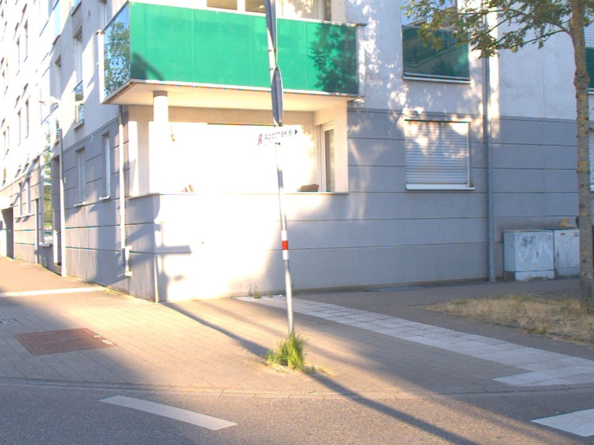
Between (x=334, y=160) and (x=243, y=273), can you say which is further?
(x=334, y=160)

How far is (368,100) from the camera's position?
1520 cm

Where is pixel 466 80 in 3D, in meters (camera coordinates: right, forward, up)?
(3.50, 16.41, 2.81)

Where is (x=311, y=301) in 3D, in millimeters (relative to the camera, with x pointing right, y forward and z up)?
(239, 12639, -1224)

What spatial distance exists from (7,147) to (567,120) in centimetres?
2730

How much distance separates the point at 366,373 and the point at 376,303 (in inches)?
189

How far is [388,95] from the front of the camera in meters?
15.4

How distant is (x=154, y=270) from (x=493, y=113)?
25.7 ft

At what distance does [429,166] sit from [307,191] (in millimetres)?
3003

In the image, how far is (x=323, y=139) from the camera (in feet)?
53.3

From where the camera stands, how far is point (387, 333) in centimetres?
974

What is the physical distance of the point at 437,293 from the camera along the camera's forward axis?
13.6 m

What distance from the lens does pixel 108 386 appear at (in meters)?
7.15

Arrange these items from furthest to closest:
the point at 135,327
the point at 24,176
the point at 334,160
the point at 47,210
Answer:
1. the point at 24,176
2. the point at 47,210
3. the point at 334,160
4. the point at 135,327

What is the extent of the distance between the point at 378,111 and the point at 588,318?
21.7 feet

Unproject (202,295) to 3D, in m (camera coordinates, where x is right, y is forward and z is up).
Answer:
(-1.64, 13.42, -1.20)

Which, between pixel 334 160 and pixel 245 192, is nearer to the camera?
pixel 245 192

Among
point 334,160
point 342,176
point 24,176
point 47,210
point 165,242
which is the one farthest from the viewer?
point 24,176

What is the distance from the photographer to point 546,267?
668 inches

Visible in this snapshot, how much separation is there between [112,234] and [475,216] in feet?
25.0

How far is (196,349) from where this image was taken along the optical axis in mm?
8852

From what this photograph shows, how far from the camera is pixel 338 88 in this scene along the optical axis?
14339mm

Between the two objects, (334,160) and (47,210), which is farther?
(47,210)
